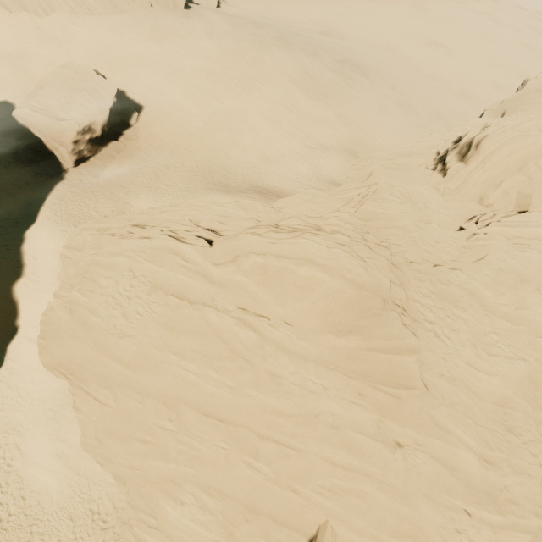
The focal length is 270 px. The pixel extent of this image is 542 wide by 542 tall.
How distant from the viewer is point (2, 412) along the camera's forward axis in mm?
19234

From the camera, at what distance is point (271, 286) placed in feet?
42.2

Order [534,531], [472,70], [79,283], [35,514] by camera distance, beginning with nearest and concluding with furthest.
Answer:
[534,531], [79,283], [35,514], [472,70]

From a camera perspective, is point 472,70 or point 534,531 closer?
point 534,531

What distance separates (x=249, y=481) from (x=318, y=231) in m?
12.9

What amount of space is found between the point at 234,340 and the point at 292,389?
3.41 meters

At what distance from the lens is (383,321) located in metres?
11.2

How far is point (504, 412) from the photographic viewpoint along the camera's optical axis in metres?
12.6

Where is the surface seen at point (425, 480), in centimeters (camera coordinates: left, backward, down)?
(-579, -1015, 785)

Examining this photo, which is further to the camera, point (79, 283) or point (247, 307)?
point (79, 283)

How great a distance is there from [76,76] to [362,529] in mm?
41887

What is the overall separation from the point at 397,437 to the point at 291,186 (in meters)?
27.8

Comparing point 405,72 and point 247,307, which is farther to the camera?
point 405,72

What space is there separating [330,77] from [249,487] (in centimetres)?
5562

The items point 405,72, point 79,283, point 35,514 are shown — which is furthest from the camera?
point 405,72

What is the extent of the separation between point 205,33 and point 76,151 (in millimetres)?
26965

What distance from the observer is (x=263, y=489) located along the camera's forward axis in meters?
13.4

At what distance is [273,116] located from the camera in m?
37.4

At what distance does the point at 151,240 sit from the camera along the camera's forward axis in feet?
48.8

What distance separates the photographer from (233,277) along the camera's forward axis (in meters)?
13.5

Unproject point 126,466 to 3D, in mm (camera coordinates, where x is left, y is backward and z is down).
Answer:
(7780, -14602, 10518)

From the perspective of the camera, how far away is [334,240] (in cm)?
1238

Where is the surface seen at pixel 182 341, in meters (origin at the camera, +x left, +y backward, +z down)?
(4.34, -13.28, 3.47)
